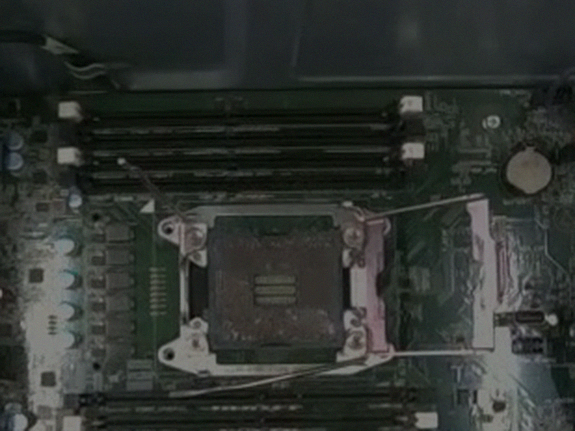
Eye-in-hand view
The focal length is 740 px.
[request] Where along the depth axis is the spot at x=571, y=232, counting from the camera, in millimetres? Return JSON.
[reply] {"answer_mm": 341}
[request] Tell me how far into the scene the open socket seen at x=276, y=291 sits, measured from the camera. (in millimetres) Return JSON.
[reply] {"answer_mm": 324}
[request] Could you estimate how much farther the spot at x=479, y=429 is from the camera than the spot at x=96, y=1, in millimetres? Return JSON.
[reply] {"answer_mm": 65}
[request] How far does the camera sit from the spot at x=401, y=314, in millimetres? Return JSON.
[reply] {"answer_mm": 328}
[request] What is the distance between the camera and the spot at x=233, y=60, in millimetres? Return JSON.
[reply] {"answer_mm": 315}
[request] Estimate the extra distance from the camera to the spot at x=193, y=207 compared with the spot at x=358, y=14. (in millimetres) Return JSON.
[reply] {"answer_mm": 54}
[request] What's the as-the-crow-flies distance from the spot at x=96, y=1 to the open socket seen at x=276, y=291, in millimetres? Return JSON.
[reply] {"answer_mm": 140}
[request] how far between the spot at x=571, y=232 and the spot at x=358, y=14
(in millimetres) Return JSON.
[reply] {"answer_mm": 145}
